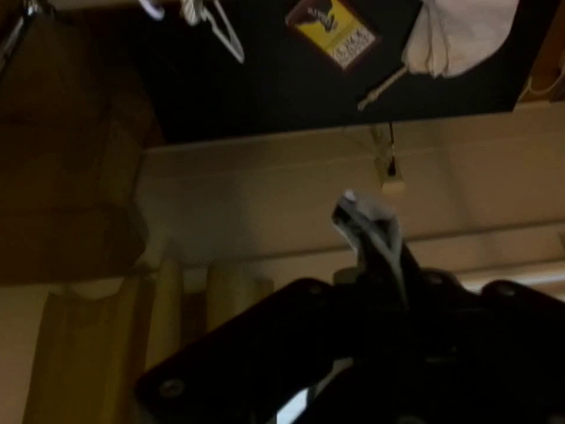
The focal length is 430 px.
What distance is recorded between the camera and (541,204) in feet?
4.519

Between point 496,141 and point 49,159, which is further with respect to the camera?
point 496,141

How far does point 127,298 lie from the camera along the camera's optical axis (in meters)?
1.107

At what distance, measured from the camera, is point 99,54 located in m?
1.075

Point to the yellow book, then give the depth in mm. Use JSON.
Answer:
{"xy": [333, 32], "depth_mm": 894}

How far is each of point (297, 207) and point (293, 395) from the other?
135.4 centimetres

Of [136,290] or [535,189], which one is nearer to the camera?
[136,290]

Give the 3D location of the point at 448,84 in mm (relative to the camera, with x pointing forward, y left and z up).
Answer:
(1015, -396, 304)

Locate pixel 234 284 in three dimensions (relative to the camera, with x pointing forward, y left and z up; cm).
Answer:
(106.4, 11.7, -17.7)

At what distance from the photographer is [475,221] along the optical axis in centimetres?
135.3

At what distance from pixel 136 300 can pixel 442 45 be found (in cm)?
92.2

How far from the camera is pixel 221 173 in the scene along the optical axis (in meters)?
1.608

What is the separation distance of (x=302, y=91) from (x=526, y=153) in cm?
98.3

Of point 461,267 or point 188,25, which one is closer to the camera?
point 188,25

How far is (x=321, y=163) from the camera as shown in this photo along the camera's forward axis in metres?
1.600

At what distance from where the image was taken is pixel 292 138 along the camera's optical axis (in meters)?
1.706

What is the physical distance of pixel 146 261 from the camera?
1.377 meters

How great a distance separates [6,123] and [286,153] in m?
0.897
